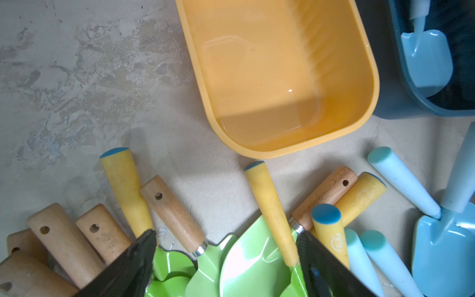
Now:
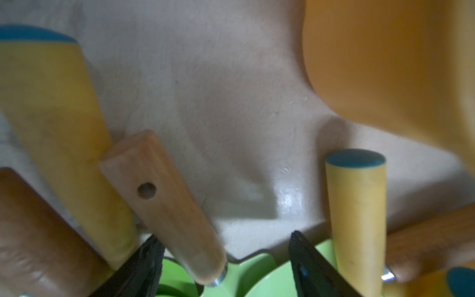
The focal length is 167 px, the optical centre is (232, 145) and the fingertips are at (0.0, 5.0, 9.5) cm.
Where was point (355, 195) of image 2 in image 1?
[255, 181]
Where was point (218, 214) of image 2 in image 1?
[199, 215]
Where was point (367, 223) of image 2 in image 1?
[265, 193]
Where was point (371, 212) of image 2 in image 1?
[265, 187]
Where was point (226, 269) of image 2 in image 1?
[206, 244]
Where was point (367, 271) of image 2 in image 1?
[276, 220]
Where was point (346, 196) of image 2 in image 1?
[253, 183]
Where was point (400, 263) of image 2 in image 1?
[301, 216]
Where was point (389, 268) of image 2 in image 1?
[298, 222]
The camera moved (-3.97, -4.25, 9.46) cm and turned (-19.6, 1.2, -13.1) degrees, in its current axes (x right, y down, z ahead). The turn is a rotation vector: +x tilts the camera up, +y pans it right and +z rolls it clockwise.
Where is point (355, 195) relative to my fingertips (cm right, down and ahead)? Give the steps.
Same point in image 1: (255, 181)
Lens distortion: small
With the camera's turn undone = (255, 181) rotated by (19.6, -1.2, 13.1) degrees = (249, 127)
Disparity in x = 249 - 355 = -106 px
Pixels from centre = 249 - 232 = 17 px
Depth = (focal length · move right - pixels from centre · move ahead) / disparity = (167 · (-3.97) - 17 · 9.46) / (-106) = (-662.99 - 160.82) / (-106) = -823.81 / (-106) = 7.8 cm
Right of the camera = (x - centre x) · depth / focal length = (355 - 232) · 7.8 / 167 = 5.7 cm
Down from the camera = (y - centre y) · depth / focal length = (195 - 145) · 7.8 / 167 = 2.3 cm
Offset = (right, down, depth) - fingertips = (5.7, 2.3, 7.8) - (0.0, 5.0, 9.5) = (5.7, -2.7, -1.7) cm
Between the fingers? no
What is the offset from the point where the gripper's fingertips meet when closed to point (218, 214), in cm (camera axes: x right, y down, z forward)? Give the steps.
Same point in image 1: (199, 215)
Lens distortion: small
With the camera's turn undone = (199, 215) rotated by (19.6, -1.2, 13.1) degrees = (190, 146)
Disparity in y = 146 - 214 = -68 px
Pixels from centre = 146 - 145 = 1 px
Depth = (focal length · move down - pixels from centre · move ahead) / disparity = (167 · (-4.25) - 1 · 9.46) / (-68) = (-709.75 - 9.46) / (-68) = -719.21 / (-68) = 10.6 cm
Right of the camera ≈ -0.9 cm
Down from the camera ≈ 4.1 cm
Offset = (right, down, depth) - fingertips = (-0.9, 4.1, 10.6) - (0.0, 5.0, 9.5) = (-0.9, -0.9, 1.1) cm
Between the fingers? maybe
